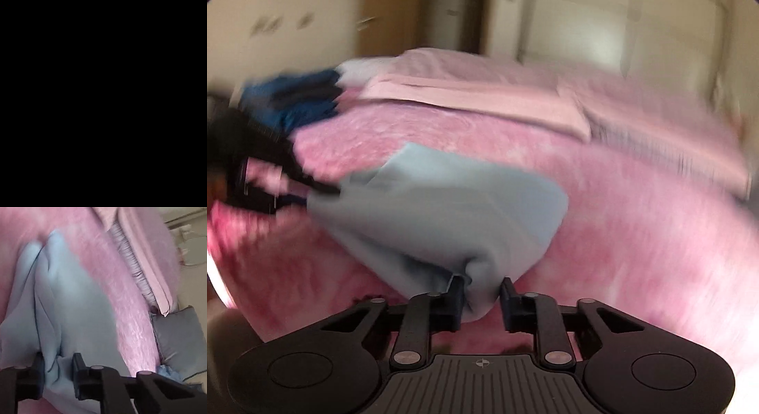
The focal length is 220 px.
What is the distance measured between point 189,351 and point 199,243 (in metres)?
1.403

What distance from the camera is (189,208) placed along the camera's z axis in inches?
88.18

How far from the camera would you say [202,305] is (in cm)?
170.3

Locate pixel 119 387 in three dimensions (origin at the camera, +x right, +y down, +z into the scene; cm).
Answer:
(0.7, 3.1, 8.6)

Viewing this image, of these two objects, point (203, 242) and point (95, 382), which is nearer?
point (95, 382)

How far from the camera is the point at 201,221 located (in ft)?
7.336

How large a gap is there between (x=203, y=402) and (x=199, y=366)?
3.890 ft

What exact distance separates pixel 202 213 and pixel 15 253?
2.644 meters

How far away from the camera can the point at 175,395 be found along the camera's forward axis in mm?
84

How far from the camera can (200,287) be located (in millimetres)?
1802

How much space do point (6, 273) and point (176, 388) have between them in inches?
6.40

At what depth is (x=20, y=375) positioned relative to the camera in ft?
0.312

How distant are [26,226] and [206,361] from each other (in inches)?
47.34

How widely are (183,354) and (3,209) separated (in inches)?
43.72

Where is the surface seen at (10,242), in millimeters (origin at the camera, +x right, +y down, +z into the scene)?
(-88, -67, 195)

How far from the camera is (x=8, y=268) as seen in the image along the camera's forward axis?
0.603 ft

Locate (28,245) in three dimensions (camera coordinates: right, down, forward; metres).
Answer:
(-0.073, -0.065, 0.205)

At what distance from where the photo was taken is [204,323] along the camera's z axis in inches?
63.18

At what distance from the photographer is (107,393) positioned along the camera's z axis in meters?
0.080
